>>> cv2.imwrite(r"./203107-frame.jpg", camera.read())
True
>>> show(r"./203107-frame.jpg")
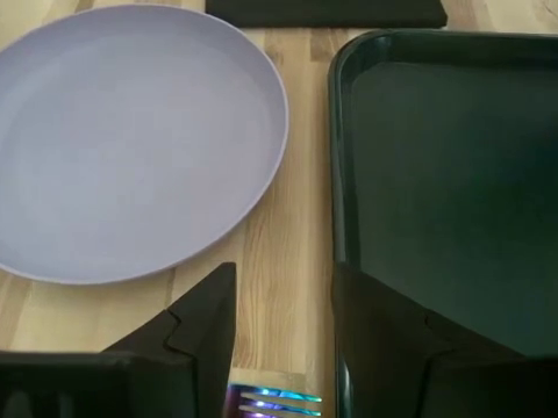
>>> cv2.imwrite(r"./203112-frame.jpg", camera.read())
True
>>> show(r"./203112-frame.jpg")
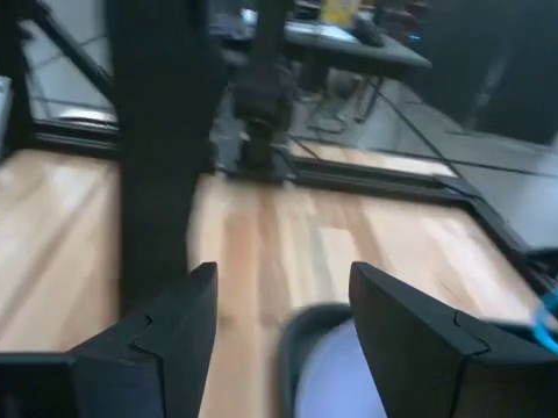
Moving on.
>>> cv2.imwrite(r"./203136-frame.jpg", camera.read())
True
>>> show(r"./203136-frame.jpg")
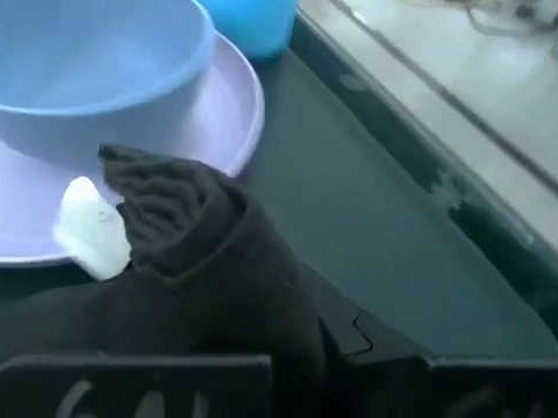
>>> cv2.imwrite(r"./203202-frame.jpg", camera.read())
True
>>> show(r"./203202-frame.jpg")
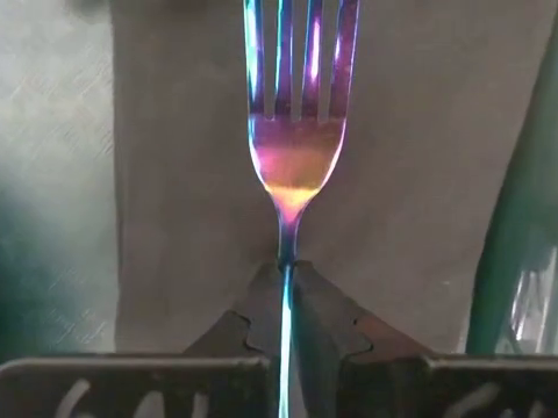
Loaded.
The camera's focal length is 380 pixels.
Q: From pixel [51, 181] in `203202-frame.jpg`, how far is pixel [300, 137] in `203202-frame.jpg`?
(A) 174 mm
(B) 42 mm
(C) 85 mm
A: C
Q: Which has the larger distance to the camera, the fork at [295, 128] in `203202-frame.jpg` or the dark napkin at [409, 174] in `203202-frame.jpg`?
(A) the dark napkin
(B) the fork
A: A
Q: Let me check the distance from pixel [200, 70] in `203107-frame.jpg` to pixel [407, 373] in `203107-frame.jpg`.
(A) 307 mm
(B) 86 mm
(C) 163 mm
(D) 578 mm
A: A
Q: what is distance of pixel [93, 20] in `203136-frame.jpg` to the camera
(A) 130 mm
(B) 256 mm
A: B
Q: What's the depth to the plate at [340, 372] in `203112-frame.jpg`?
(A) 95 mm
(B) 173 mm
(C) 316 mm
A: C
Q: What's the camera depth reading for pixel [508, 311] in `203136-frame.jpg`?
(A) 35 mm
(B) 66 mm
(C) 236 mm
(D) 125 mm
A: C
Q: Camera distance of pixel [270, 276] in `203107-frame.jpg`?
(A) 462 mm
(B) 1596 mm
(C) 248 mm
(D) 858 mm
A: C
